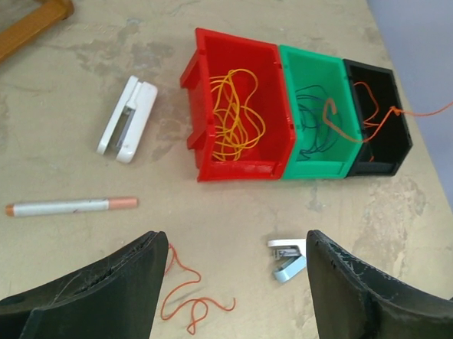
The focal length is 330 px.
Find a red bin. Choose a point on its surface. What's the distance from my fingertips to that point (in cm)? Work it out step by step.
Where the fingertips would meet: at (235, 237), depth: about 14.8 cm
Red bin: at (226, 52), depth: about 42.6 cm
Ahead = object depth - fingertip depth = 42.6 - 14.8 = 27.8 cm
Right of the fingertips: about -2.6 cm
Down from the fingertips: about -19.3 cm
Distance = sqrt(ahead^2 + right^2 + down^2) = sqrt(27.8^2 + (-2.6)^2 + (-19.3)^2) = 33.9 cm
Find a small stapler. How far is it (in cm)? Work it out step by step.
Location: (124, 129)
Opposite edges: (113, 113), (144, 127)
Size in pixels = sqrt((144 - 113)^2 + (127 - 113)^2) = 34 px
Real size: about 3.7 cm
Depth = focal length * real size / size in pixels = 330 * 3.7 / 34 = 35.9 cm
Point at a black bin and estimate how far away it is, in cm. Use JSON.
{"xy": [388, 146], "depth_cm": 57.4}
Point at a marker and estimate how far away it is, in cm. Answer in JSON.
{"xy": [31, 209], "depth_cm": 32.4}
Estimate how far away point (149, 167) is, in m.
0.402
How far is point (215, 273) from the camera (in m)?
0.407
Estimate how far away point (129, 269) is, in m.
0.100
